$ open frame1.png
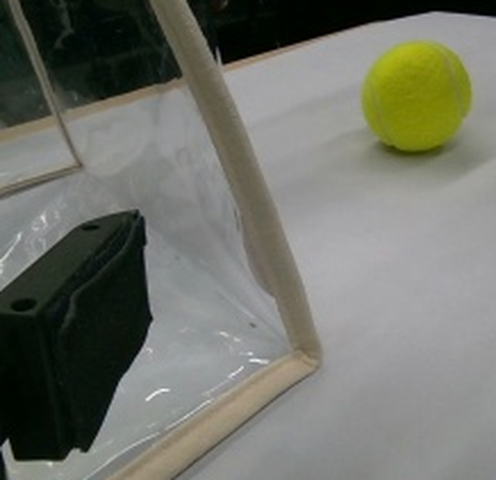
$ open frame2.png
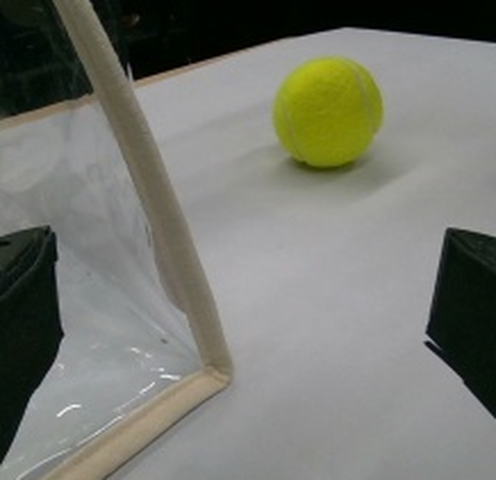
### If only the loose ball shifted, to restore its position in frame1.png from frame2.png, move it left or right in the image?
right

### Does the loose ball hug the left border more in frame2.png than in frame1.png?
yes

